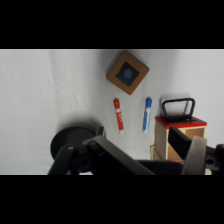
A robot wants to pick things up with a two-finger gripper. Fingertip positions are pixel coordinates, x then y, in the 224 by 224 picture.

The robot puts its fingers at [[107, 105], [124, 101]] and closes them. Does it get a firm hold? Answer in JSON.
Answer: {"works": false, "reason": "off_balance"}

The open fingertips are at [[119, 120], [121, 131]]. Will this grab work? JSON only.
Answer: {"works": false, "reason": "too_narrow"}

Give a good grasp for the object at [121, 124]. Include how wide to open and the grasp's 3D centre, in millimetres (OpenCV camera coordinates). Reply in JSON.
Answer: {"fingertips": [[113, 118], [125, 116]], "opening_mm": 41, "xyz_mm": [24, 14, 424]}

